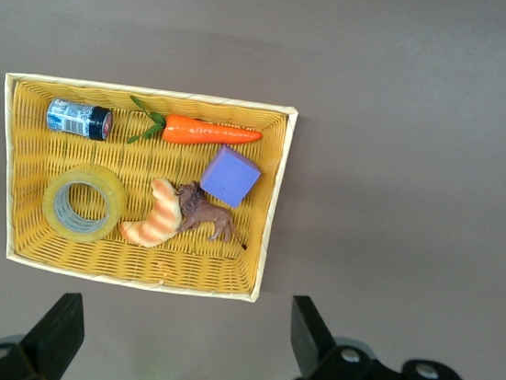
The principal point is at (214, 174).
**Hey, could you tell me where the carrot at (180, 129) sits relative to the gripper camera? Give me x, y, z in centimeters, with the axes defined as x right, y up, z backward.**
(-4.8, 6.3, -50.2)

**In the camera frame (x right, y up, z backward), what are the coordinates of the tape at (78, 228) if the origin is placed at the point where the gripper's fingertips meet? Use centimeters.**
(-19.7, -2.3, -37.7)

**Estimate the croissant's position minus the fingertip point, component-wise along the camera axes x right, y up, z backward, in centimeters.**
(-8.4, -2.8, -37.9)

